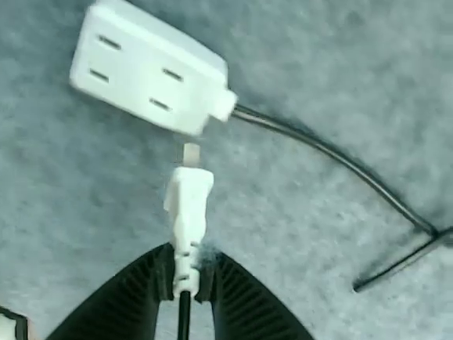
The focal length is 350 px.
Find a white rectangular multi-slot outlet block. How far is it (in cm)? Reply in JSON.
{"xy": [149, 74], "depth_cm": 12.2}
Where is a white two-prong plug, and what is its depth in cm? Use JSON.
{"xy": [186, 200], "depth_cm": 12.6}
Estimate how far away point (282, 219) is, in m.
0.17
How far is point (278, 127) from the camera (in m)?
0.15
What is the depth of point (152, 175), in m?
0.16
